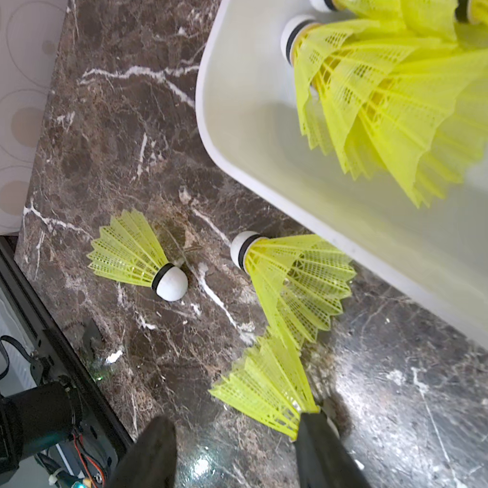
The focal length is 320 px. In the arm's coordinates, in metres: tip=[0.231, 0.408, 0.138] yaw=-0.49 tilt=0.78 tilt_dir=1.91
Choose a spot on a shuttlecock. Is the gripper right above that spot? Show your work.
Shuttlecock: pixel (128, 258)
Spot straight below the gripper: (359, 344)
Offset right in the picture ≈ -0.171 m
Offset up in the picture ≈ 0.048 m
Picture right, in the arm's axes = (cos(yaw), sin(yaw)) = (cos(-0.49), sin(-0.49)) = (0.882, -0.471)
Picture up, in the arm's axes = (-sin(yaw), cos(yaw)) = (0.471, 0.882)
Move = offset right × picture right + offset up × picture up = -0.171 × (0.882, -0.471) + 0.048 × (0.471, 0.882) = (-0.128, 0.123) m
Target = tip + move = (0.231, 0.408) + (-0.128, 0.123) = (0.103, 0.531) m
Length of the move = √((-0.128)² + 0.123²) = 0.178 m
Lined up (within 0.02 m)? 0.178 ≥ 0.02, so no
